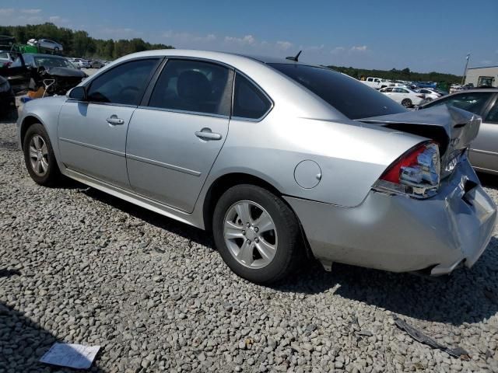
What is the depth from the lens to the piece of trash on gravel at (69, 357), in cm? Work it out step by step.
Edge pixels: (39, 360), (100, 346)
Actual size parallel to the image plane ≈ 32.3 cm
Size in pixels = √((100 - 39)² + (360 - 346)²) = 63 px
Focal length ≈ 400 px
Depth = focal length × actual size / size in pixels = 400 × 32.3 / 63 = 205.1 cm
